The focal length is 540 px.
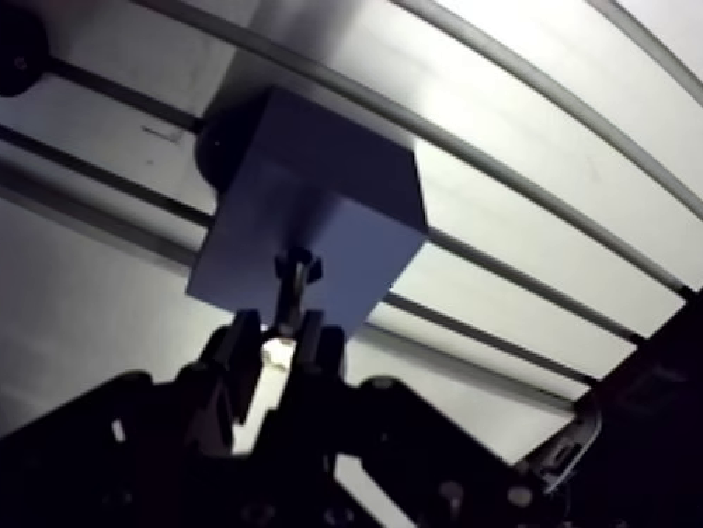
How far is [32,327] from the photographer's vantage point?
12.57 inches

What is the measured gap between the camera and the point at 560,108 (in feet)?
0.780

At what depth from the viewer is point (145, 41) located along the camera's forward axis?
218 millimetres

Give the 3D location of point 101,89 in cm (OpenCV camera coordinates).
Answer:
(-12.5, -8.7, 23.7)

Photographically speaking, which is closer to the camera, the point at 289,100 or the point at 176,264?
the point at 289,100

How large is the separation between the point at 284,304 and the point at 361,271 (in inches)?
1.51

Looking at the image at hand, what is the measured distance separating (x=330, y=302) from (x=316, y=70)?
0.106 metres

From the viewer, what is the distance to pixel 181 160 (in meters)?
0.259

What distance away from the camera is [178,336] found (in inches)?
12.58

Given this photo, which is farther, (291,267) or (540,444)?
(540,444)

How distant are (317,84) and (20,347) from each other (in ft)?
0.926

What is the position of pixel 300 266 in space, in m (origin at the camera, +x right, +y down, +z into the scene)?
(-0.018, 0.001, 0.197)

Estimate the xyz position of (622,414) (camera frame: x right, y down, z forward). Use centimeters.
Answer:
(114.3, 63.7, 200.6)

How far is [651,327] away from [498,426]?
0.134 m

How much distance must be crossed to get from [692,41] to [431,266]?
0.188 metres

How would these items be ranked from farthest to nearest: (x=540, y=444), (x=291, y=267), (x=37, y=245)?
(x=540, y=444) > (x=37, y=245) > (x=291, y=267)

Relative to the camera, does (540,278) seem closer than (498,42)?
No

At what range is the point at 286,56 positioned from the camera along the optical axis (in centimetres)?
23.2

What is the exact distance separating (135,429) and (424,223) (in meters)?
0.134

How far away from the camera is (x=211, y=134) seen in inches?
9.44

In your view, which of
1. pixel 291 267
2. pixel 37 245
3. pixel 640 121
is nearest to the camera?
pixel 291 267

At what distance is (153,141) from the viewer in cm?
25.1

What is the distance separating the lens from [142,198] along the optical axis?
0.275 m
